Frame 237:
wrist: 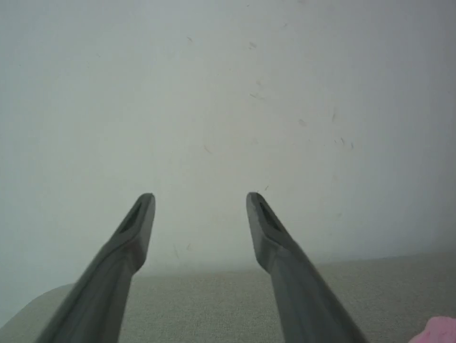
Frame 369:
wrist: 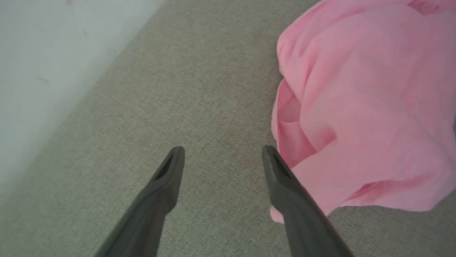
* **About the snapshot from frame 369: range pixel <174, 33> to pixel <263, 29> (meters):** 0.132
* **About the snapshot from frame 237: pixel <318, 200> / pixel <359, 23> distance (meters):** 0.356
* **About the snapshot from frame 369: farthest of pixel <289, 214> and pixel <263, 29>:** pixel <263, 29>
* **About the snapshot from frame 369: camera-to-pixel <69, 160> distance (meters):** 0.247
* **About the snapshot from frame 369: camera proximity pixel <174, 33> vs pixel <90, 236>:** pixel <90, 236>
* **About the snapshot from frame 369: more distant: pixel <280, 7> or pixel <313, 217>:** pixel <280, 7>
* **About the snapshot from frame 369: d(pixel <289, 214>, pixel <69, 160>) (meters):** 0.284
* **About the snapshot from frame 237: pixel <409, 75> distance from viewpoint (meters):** 0.456
